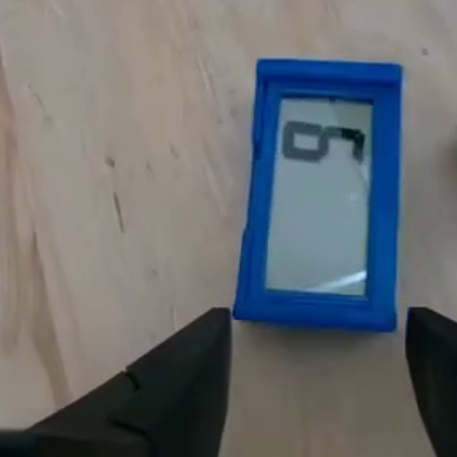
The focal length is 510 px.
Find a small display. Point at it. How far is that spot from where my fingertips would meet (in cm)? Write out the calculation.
Where the fingertips would meet: pixel (319, 327), depth: about 10.9 cm
Small display: pixel (317, 243), depth: about 11.6 cm
Forward = object depth - fingertip depth = 11.6 - 10.9 = 0.7 cm
Right of the fingertips: about 0.0 cm
Down from the fingertips: about -1.8 cm
Total distance = sqrt(forward^2 + right^2 + down^2) = sqrt(0.7^2 + 0.0^2 + (-1.8)^2) = 1.9 cm
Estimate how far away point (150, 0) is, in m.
0.146
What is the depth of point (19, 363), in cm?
12.6
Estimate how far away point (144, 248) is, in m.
0.130
